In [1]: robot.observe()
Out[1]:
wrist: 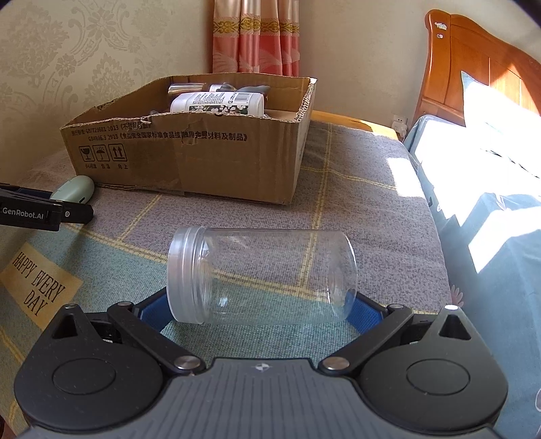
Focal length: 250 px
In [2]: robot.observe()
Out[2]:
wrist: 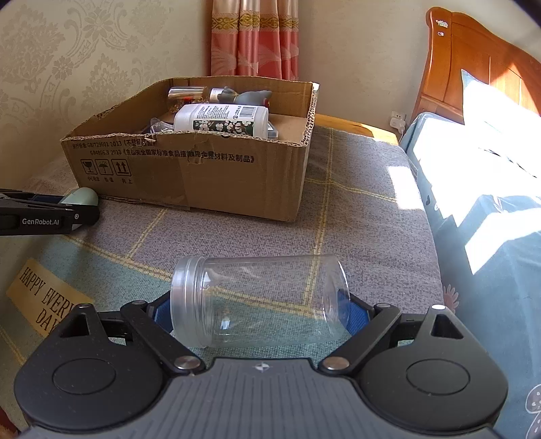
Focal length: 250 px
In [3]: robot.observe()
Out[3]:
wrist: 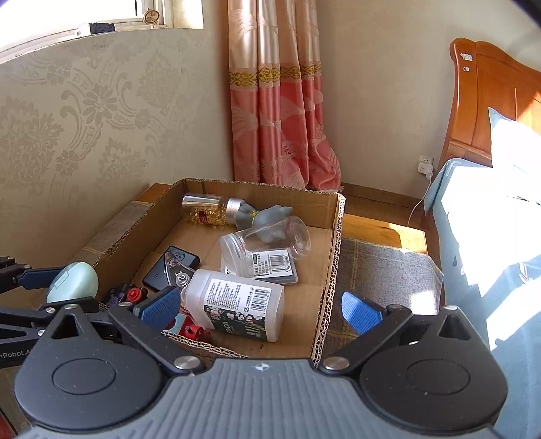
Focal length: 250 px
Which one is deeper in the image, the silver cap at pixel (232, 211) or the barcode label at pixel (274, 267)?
silver cap
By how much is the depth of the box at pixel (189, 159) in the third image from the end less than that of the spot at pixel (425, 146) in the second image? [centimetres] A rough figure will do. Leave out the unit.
68
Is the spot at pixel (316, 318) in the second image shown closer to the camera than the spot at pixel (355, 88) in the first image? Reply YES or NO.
YES.
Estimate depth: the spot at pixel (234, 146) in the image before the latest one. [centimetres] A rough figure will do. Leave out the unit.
17
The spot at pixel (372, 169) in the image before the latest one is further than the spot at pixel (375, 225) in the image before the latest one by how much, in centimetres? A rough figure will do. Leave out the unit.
7
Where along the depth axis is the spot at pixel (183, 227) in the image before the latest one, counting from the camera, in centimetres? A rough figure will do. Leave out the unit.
22
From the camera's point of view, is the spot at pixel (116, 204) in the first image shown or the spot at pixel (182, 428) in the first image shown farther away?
spot at pixel (116, 204) in the first image shown
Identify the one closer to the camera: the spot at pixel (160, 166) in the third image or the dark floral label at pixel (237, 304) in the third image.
dark floral label at pixel (237, 304) in the third image
